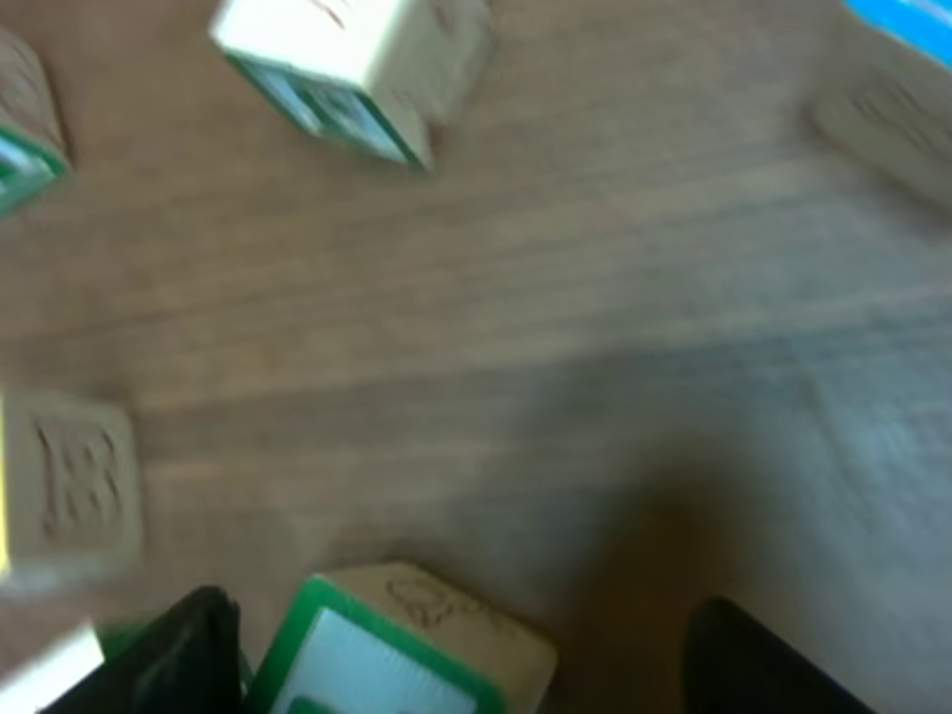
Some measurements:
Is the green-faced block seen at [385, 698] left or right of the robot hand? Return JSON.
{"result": "left"}

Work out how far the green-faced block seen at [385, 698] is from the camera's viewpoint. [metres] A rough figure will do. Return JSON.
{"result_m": 0.08}

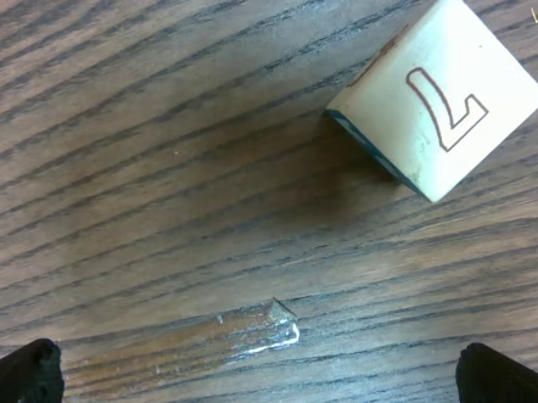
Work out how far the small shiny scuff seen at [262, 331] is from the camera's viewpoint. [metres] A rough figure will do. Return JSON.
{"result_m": 0.13}

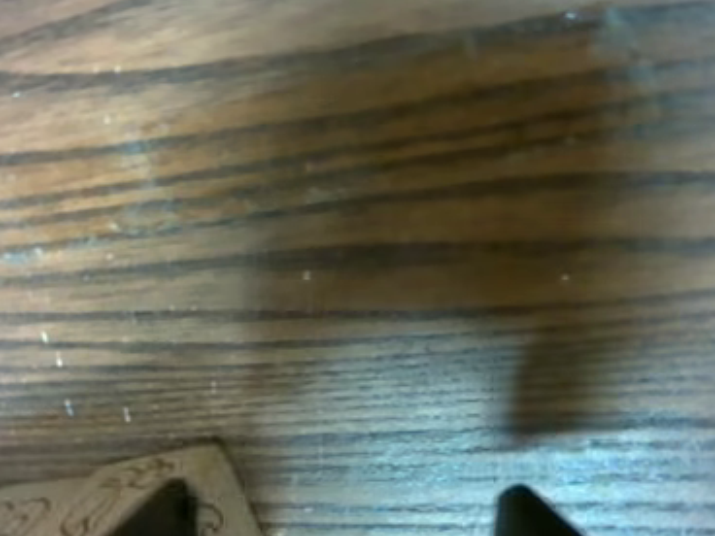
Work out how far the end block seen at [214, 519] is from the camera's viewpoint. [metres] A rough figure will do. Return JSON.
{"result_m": 0.11}

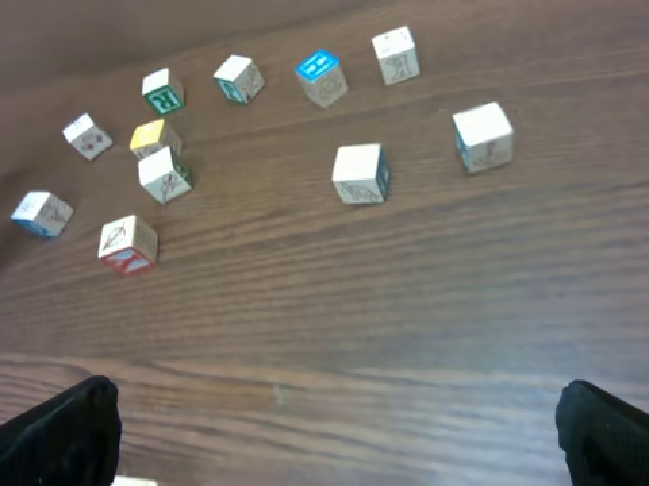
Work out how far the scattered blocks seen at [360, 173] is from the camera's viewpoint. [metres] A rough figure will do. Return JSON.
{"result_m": 0.29}

